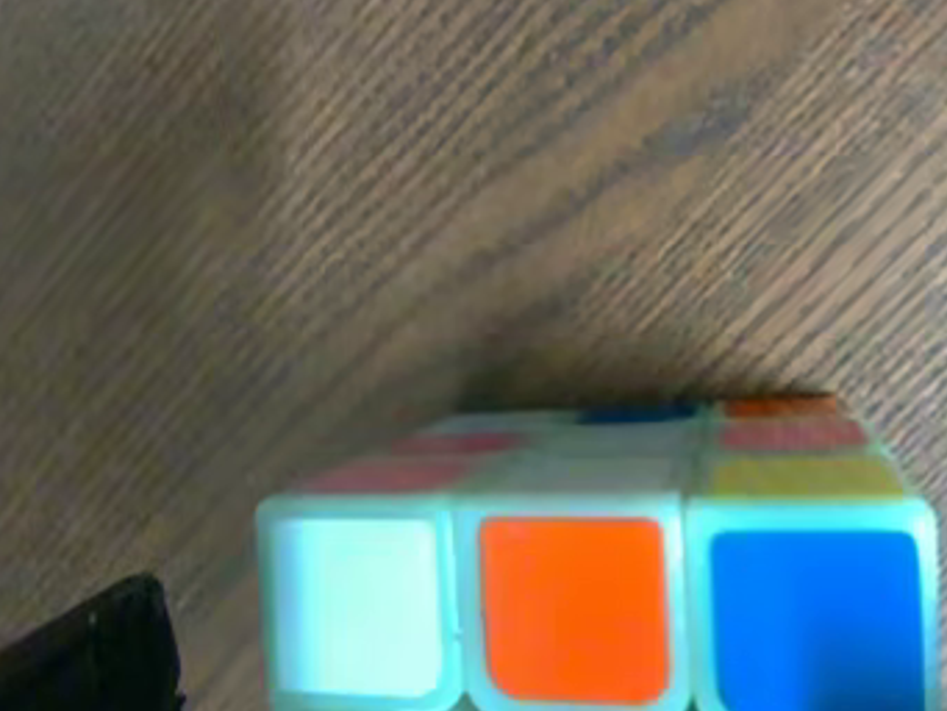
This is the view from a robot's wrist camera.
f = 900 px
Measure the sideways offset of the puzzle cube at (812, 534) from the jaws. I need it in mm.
19 mm right.
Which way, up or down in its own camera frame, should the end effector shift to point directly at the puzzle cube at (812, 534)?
Up.
